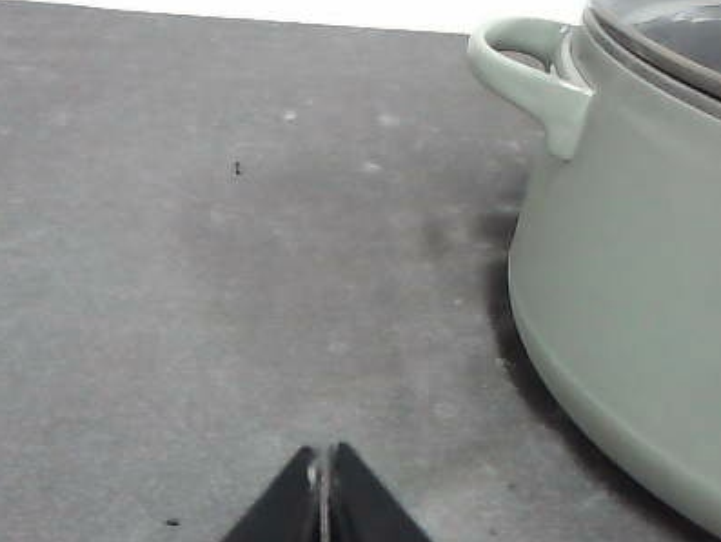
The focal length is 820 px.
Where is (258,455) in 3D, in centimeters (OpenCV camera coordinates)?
(-3.5, 6.4, 28.4)

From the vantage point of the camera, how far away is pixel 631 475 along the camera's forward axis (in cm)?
27.7

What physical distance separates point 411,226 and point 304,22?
35.2 centimetres

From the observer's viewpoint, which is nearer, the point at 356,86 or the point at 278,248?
the point at 278,248

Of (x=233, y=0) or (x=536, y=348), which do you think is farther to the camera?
(x=233, y=0)

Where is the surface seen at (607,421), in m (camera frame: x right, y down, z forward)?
(0.079, 0.048, 0.266)

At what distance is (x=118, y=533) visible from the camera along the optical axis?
251mm

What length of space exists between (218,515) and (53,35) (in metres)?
0.494

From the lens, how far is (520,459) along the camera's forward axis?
0.970ft

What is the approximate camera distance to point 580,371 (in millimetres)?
272

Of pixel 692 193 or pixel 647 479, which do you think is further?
pixel 647 479

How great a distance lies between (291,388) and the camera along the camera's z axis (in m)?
0.315

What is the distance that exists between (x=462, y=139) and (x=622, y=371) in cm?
30.2

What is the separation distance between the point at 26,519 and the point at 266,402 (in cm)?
9.1

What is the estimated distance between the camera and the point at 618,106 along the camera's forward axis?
0.247 m

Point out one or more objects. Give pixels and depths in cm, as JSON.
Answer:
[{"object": "steamer", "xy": [676, 291], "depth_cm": 23.3}]

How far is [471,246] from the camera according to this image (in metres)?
0.419

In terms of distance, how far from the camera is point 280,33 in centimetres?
68.7
